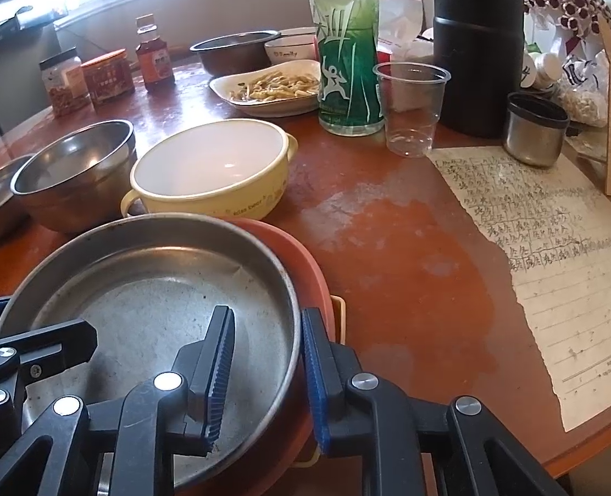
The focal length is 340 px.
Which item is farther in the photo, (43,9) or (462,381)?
(43,9)

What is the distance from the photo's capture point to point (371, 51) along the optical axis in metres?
0.260

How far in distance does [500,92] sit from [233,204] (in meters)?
0.278

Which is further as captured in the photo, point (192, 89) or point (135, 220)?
point (192, 89)

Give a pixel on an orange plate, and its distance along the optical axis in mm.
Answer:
(304, 265), 152 mm

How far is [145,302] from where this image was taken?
0.144m

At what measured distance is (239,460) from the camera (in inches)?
3.73

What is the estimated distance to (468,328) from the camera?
0.159 meters

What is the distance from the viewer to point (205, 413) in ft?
0.236

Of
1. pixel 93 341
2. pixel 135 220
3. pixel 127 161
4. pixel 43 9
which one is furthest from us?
pixel 43 9

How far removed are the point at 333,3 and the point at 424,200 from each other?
0.180 m

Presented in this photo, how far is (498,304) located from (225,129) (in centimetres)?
23.0

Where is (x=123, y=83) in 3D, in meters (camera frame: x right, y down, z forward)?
(-0.352, -0.323, 0.537)

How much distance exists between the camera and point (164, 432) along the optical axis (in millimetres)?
62

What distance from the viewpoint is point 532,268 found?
18.0cm

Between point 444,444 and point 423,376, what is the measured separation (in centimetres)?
8.0

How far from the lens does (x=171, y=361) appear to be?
0.412 feet

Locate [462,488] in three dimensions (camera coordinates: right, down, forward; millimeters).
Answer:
(34, 50, 51)

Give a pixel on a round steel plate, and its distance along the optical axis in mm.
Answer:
(167, 293), 147 mm
